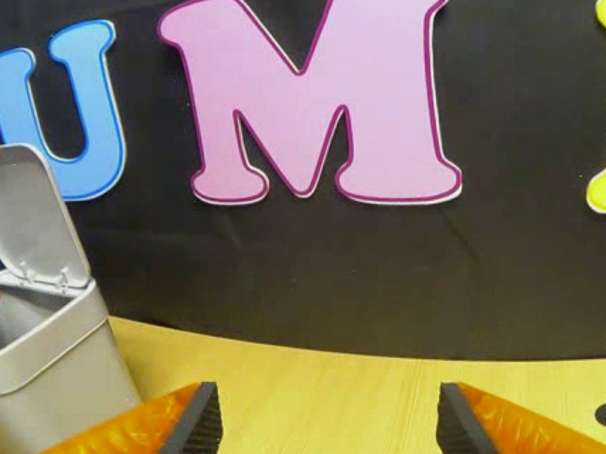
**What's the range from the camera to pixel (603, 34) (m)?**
around 0.426 m

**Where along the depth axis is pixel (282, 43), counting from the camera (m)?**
around 0.561 m

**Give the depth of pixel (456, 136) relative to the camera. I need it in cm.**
around 55.1 cm

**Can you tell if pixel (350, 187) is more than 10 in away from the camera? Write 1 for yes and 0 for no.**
1

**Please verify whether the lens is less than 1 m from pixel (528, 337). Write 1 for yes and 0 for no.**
1

